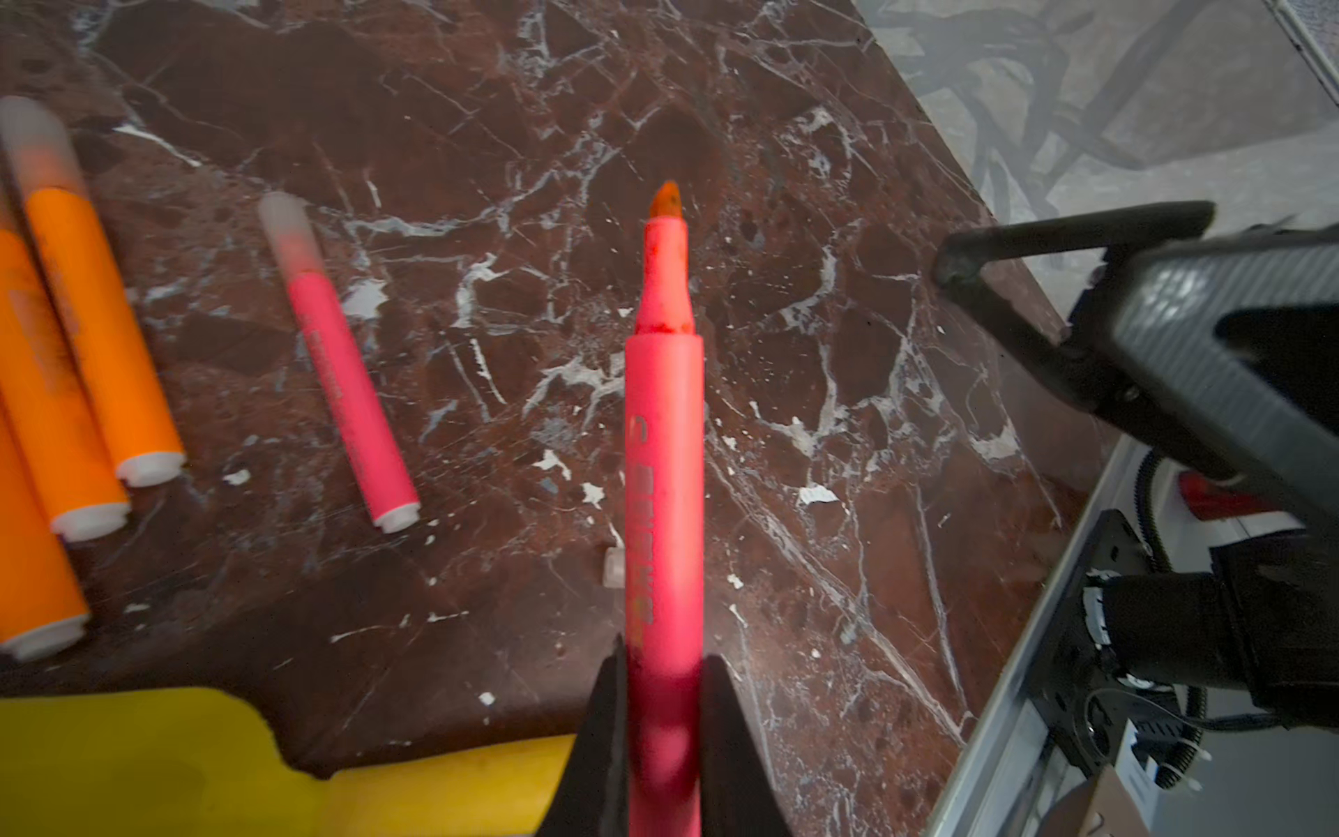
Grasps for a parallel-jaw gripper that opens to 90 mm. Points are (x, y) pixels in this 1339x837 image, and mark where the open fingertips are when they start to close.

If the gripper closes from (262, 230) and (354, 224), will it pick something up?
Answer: No

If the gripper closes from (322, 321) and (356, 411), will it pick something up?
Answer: No

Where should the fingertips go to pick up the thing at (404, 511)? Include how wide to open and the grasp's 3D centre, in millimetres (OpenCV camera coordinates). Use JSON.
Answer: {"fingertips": [[280, 380], [391, 352]], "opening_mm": 38, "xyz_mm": [-129, -19, 184]}

